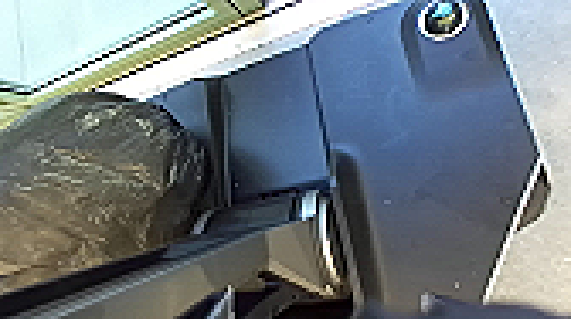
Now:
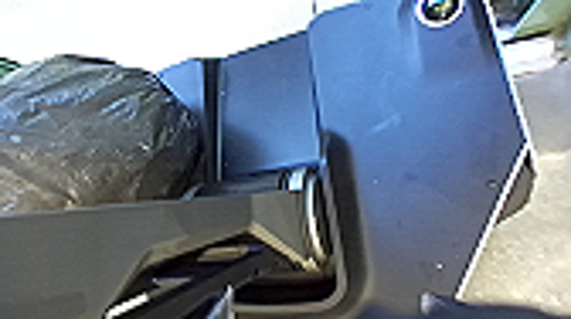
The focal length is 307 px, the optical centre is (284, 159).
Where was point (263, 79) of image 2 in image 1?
[267, 97]
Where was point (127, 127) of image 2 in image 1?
[137, 166]
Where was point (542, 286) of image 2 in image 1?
[560, 288]
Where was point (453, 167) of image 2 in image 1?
[466, 184]
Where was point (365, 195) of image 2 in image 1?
[377, 215]
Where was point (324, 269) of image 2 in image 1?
[341, 294]
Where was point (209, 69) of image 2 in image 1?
[212, 89]
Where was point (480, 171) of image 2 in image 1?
[494, 187]
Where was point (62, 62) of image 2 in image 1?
[72, 102]
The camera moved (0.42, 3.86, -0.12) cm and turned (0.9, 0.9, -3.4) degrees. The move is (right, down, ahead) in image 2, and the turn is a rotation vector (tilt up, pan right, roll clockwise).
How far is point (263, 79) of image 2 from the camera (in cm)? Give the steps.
Same point in image 1: (267, 97)
Lens distortion: small
With the camera's turn undone = (267, 97) rotated by (-0.9, -0.9, 3.4) degrees = (266, 101)
Disparity in y = 101 - 79 = 22 px
Pixels from centre = 101 - 159 = -58 px
Depth = (focal length * move down - pixels from centre * move ahead) / disparity = (307 * 3.86 - (-58) * (-0.12)) / 22 = (1185.02 - 6.96) / 22 = 1178.06 / 22 = 53.5 cm
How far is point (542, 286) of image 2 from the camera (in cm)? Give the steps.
Same point in image 1: (560, 288)
Lens distortion: small
With the camera's turn undone = (560, 288) rotated by (-0.9, -0.9, 3.4) degrees = (545, 308)
Disparity in y = 308 - 286 = 22 px
Pixels from centre = 308 - 159 = 149 px
Depth = (focal length * move down - pixels from centre * move ahead) / disparity = (307 * 3.86 - 149 * (-0.12)) / 22 = (1185.02 - (-17.88)) / 22 = 1202.9 / 22 = 54.7 cm
